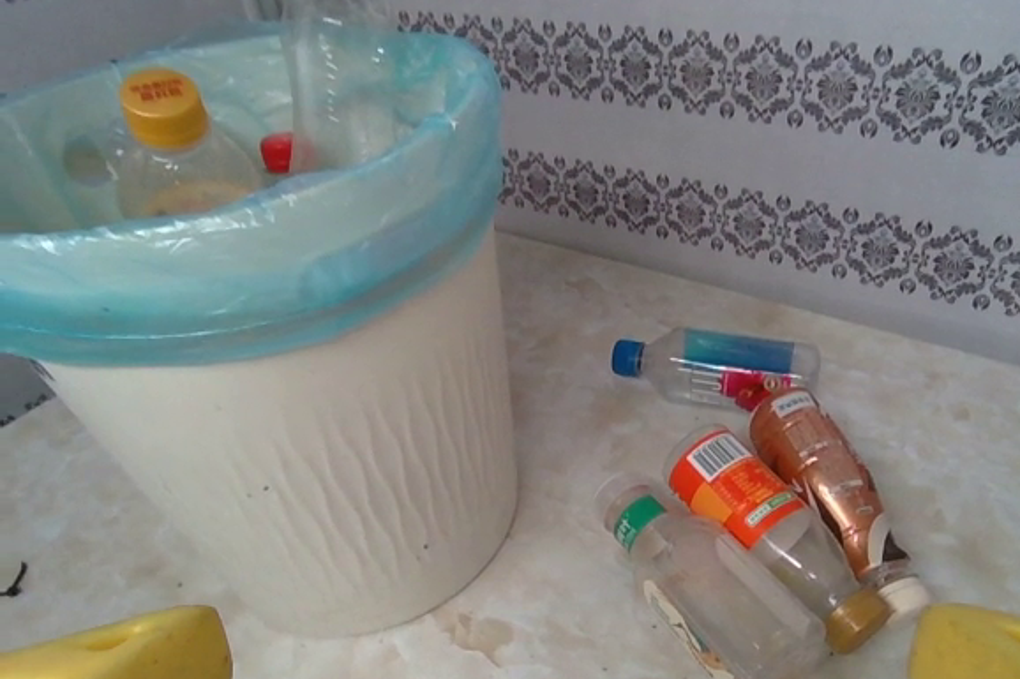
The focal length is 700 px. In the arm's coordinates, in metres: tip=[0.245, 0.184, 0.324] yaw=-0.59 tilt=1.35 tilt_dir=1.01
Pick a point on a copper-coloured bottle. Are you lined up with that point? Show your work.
Copper-coloured bottle: at (826, 477)
Going straight down, the gripper lands: below the image
Error right in the image ≈ 0.144 m
Error up in the image ≈ 0.255 m
Image right, in the arm's axes = (cos(yaw), sin(yaw)) = (cos(-0.59), sin(-0.59)) = (0.831, -0.556)
Image up, in the arm's axes = (-sin(yaw), cos(yaw)) = (0.556, 0.831)
Move = error right × image right + error up × image up = 0.144 × (0.831, -0.556) + 0.255 × (0.556, 0.831) = (0.261, 0.132) m
New position = tip + move = (0.245, 0.184) + (0.261, 0.132) = (0.506, 0.316) m
Distance to move = √(0.261² + 0.132²) = 0.292 m
Lined up (within 0.02 m)? 0.292 ≥ 0.02, so no
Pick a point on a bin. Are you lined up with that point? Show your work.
Bin: at (300, 459)
Going straight down, the gripper lands: below the image
Error right in the image ≈ -0.133 m
Error up in the image ≈ 0.171 m
Image right, in the arm's axes = (cos(yaw), sin(yaw)) = (cos(-0.59), sin(-0.59)) = (0.831, -0.556)
Image up, in the arm's axes = (-sin(yaw), cos(yaw)) = (0.556, 0.831)
Move = error right × image right + error up × image up = -0.133 × (0.831, -0.556) + 0.171 × (0.556, 0.831) = (-0.015, 0.216) m
New position = tip + move = (0.245, 0.184) + (-0.015, 0.216) = (0.230, 0.400) m
Distance to move = √((-0.015)² + 0.216²) = 0.217 m
Lined up (within 0.02 m)? 0.217 ≥ 0.02, so no
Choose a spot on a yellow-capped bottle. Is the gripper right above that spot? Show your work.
Yellow-capped bottle: at (168, 133)
Going straight down, the gripper lands: below the image
Error right in the image ≈ -0.167 m
Error up in the image ≈ 0.237 m
Image right, in the arm's axes = (cos(yaw), sin(yaw)) = (cos(-0.59), sin(-0.59)) = (0.831, -0.556)
Image up, in the arm's axes = (-sin(yaw), cos(yaw)) = (0.556, 0.831)
Move = error right × image right + error up × image up = -0.167 × (0.831, -0.556) + 0.237 × (0.556, 0.831) = (-0.007, 0.290) m
New position = tip + move = (0.245, 0.184) + (-0.007, 0.290) = (0.238, 0.474) m
Distance to move = √((-0.007)² + 0.290²) = 0.290 m
Lined up (within 0.02 m)? 0.290 ≥ 0.02, so no
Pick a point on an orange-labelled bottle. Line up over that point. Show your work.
Orange-labelled bottle: at (756, 503)
Going straight down, the gripper lands: below the image
Error right in the image ≈ 0.094 m
Error up in the image ≈ 0.233 m
Image right, in the arm's axes = (cos(yaw), sin(yaw)) = (cos(-0.59), sin(-0.59)) = (0.831, -0.556)
Image up, in the arm's axes = (-sin(yaw), cos(yaw)) = (0.556, 0.831)
Move = error right × image right + error up × image up = 0.094 × (0.831, -0.556) + 0.233 × (0.556, 0.831) = (0.208, 0.141) m
New position = tip + move = (0.245, 0.184) + (0.208, 0.141) = (0.453, 0.325) m
Distance to move = √(0.208² + 0.141²) = 0.251 m
Lined up before the move (within 0.02 m)? 0.251 ≥ 0.02, so no
